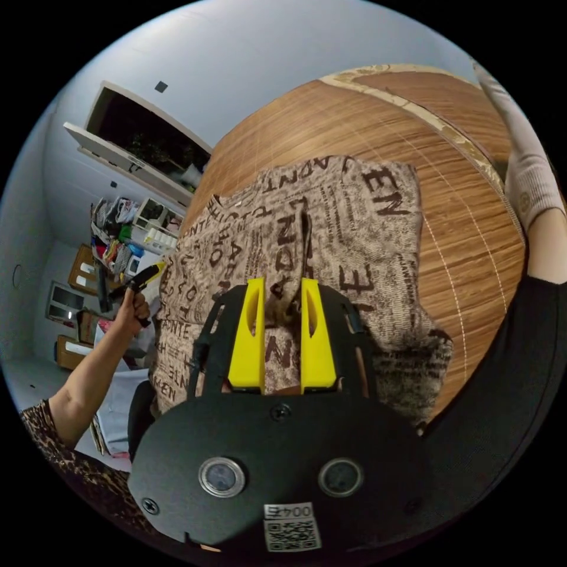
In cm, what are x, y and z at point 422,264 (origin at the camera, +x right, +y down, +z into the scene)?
(13.7, -2.3, 13.1)

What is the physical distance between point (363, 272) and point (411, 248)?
0.054 m

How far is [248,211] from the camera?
300 mm

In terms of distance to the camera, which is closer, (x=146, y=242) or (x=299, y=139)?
(x=299, y=139)

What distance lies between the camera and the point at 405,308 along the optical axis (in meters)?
0.113

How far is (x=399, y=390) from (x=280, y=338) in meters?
0.140

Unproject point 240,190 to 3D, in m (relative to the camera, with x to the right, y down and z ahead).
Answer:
(-0.110, -0.237, 0.352)

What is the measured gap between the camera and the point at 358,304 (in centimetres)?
14.3

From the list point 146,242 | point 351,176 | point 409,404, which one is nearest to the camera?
point 409,404

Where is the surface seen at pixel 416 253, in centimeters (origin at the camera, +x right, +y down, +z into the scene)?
(12.3, -3.3, 12.5)

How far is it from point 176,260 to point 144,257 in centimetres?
219.4

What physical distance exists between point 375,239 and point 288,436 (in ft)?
0.554

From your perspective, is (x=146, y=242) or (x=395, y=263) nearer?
(x=395, y=263)

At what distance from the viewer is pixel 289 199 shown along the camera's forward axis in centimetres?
24.8

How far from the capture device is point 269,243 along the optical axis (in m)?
0.231

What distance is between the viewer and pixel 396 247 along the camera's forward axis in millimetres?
135

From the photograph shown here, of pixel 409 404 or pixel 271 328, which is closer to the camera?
pixel 409 404

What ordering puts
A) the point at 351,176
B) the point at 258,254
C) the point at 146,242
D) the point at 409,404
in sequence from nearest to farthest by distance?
the point at 409,404 < the point at 351,176 < the point at 258,254 < the point at 146,242

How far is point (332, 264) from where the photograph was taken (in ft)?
0.570

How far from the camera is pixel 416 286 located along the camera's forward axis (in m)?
0.116

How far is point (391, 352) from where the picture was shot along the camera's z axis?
0.124m

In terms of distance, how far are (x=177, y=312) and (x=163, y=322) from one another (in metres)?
0.120

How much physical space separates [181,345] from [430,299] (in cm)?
43.5
